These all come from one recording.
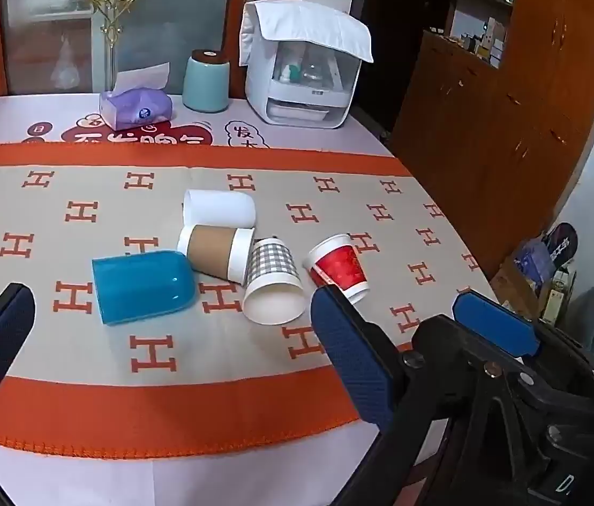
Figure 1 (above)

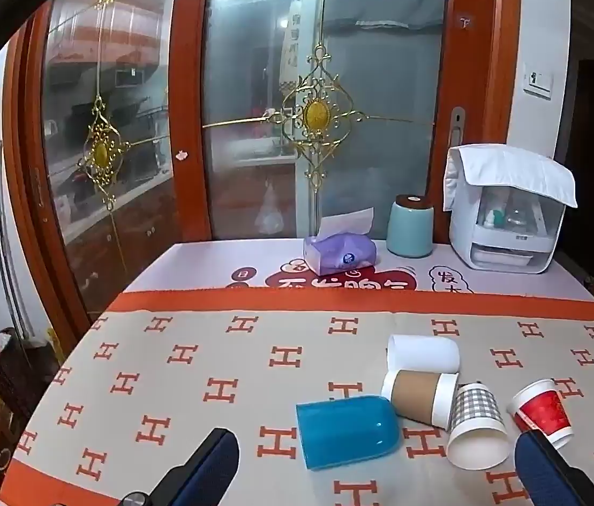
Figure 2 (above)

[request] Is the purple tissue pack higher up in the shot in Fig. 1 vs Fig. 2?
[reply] yes
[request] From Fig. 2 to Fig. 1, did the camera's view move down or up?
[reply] down
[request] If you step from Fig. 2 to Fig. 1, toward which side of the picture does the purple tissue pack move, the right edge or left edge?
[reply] left edge
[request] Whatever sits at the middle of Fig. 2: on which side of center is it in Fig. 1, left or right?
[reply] left
